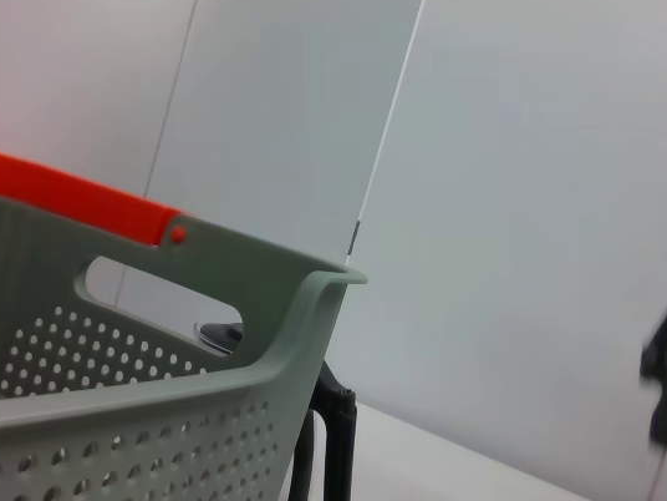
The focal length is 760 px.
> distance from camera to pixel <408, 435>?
82.1 centimeters
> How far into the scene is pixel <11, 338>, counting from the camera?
43.0 centimeters
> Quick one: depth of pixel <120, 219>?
41.6 centimeters
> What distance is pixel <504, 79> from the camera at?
85.8 centimeters
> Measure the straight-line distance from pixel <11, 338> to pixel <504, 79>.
61.7 centimeters
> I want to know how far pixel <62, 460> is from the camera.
19.3 centimeters
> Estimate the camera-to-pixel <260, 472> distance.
30.0 centimeters
